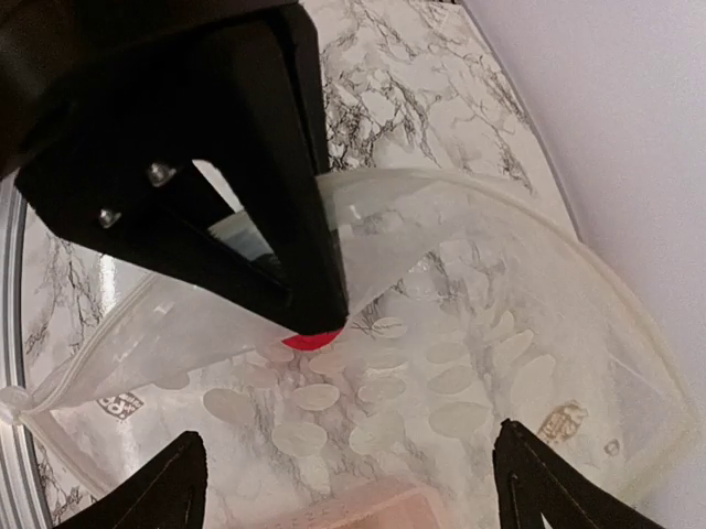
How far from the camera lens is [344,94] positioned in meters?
0.46

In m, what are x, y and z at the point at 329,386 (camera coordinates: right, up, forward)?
(-0.014, -0.120, 0.353)

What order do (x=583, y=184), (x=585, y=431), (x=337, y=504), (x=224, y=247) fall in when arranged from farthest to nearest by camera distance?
(x=583, y=184) > (x=585, y=431) > (x=337, y=504) > (x=224, y=247)

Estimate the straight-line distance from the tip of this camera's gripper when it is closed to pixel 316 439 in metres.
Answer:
0.27

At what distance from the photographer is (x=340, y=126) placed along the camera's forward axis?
0.45m

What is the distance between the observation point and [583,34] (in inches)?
15.43

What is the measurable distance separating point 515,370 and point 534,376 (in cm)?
2.8

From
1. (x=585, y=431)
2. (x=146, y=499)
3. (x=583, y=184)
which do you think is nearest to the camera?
(x=146, y=499)

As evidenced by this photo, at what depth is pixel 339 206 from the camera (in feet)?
0.28

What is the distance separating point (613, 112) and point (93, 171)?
1.786 ft

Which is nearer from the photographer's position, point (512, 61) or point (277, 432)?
point (277, 432)

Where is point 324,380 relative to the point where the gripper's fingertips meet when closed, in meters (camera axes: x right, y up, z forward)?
(-0.020, -0.063, 0.260)

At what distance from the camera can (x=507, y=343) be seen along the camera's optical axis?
39.8 cm

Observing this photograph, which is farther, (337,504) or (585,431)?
(585,431)

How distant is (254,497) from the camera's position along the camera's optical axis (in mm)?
307

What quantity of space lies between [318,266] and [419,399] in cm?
32.4

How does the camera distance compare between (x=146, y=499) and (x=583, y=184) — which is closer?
(x=146, y=499)

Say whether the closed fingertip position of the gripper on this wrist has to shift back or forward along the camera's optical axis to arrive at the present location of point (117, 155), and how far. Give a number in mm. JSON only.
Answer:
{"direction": "back", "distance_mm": 39}

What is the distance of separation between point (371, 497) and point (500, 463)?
11.31 inches

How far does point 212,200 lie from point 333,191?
1.49 inches

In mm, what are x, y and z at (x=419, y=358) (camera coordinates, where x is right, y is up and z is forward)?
(77, -100, 376)

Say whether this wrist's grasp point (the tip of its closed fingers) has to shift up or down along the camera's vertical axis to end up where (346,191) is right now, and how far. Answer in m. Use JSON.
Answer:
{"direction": "up", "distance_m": 0.068}

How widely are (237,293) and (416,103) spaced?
0.46m

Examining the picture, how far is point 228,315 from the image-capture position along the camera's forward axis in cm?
12.6

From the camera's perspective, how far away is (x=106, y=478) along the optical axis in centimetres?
28.2

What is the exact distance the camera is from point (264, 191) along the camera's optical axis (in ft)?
0.21

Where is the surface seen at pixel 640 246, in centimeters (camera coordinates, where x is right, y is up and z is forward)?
(37.7, 1.9, 38.3)
